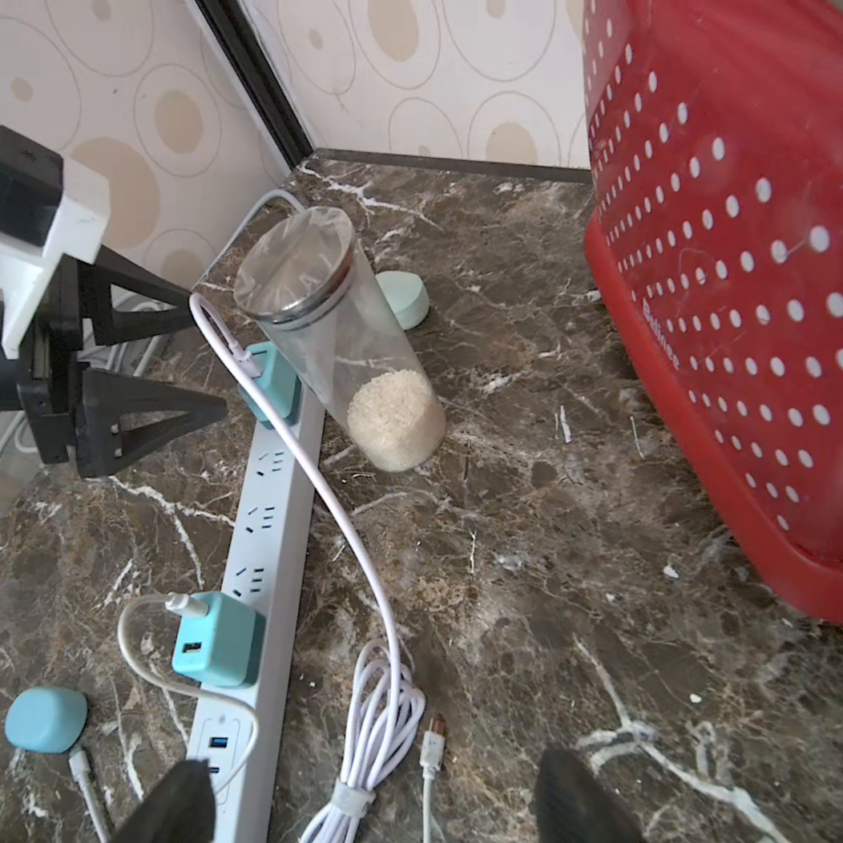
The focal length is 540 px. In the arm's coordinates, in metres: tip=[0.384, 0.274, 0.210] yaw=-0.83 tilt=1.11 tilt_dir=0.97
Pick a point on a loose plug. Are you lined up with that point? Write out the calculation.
Loose plug: pixel (437, 739)
Spot straight below the gripper: (557, 841)
Gap right in the picture ≈ -0.051 m
Gap up in the picture ≈ 0.042 m
Picture right, in the arm's axes = (cos(yaw), sin(yaw)) = (cos(-0.83), sin(-0.83)) = (0.675, -0.738)
Picture up, in the arm's axes = (-sin(yaw), cos(yaw)) = (0.738, 0.675)
Move = gap right · picture right + gap up · picture up = -0.051 · (0.675, -0.738) + 0.042 · (0.738, 0.675) = (-0.003, 0.066) m
New position = tip + move = (0.384, 0.274) + (-0.003, 0.066) = (0.381, 0.340) m
Length of the move = √((-0.003)² + 0.066²) = 0.066 m
Lined up (within 0.02 m)? 0.066 ≥ 0.02, so no
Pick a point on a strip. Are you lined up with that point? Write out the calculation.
Strip: pixel (264, 514)
Spot straight below the gripper: (557, 841)
Gap right in the picture ≈ -0.157 m
Gap up in the picture ≈ 0.176 m
Picture right, in the arm's axes = (cos(yaw), sin(yaw)) = (cos(-0.83), sin(-0.83)) = (0.675, -0.738)
Picture up, in the arm's axes = (-sin(yaw), cos(yaw)) = (0.738, 0.675)
Move = gap right · picture right + gap up · picture up = -0.157 · (0.675, -0.738) + 0.176 · (0.738, 0.675) = (0.024, 0.235) m
New position = tip + move = (0.384, 0.274) + (0.024, 0.235) = (0.408, 0.509) m
Length of the move = √(0.024² + 0.235²) = 0.236 m
Lined up (within 0.02 m)? 0.236 ≥ 0.02, so no
